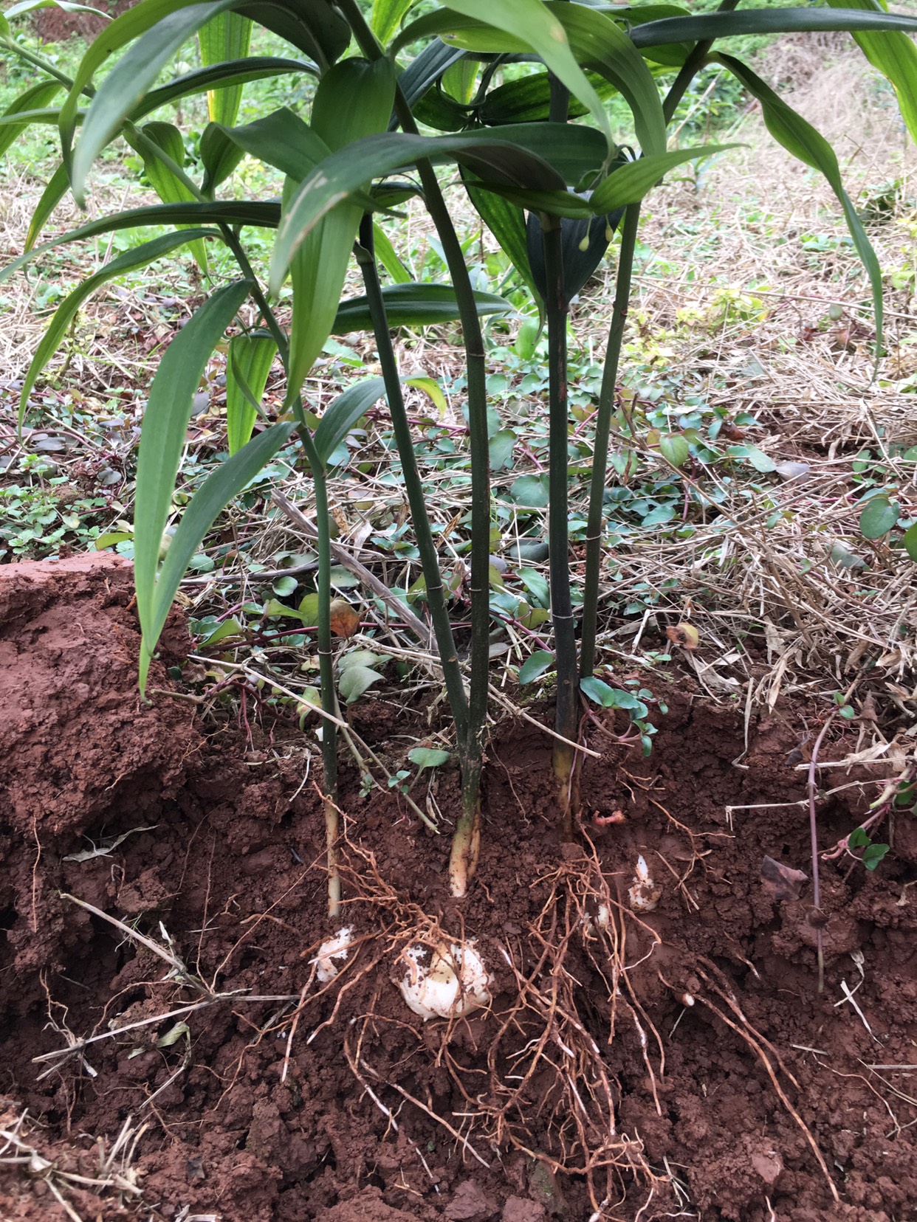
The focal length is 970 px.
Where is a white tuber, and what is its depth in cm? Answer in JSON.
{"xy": [444, 980], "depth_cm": 42.8}
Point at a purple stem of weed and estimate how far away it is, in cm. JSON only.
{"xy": [816, 854], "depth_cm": 42.9}
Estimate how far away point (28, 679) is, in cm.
43.6
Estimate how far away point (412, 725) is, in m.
0.50
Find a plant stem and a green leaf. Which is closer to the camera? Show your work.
Plant stem: at (561, 518), depth ~ 40.9 cm
Green leaf: at (167, 454), depth ~ 31.9 cm
Compare the depths: 31.9 < 40.9
Closer: green leaf
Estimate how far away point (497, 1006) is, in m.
0.44
